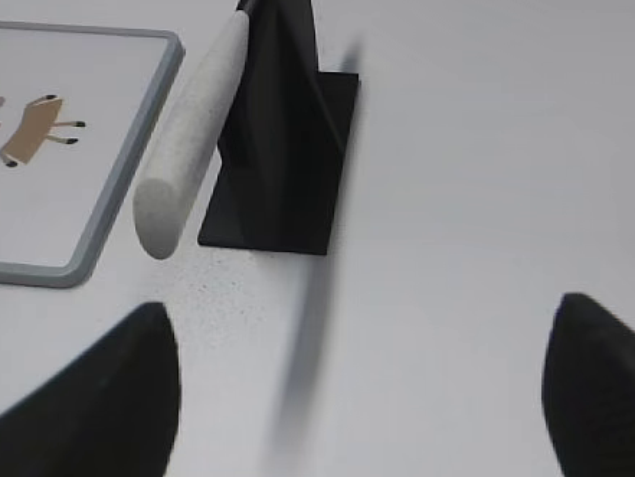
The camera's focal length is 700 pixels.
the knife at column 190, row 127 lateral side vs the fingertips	left
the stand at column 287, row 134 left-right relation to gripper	left
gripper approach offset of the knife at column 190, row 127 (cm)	17
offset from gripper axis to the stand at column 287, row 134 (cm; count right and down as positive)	(-4, 6)
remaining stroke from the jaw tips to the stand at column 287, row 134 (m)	0.30
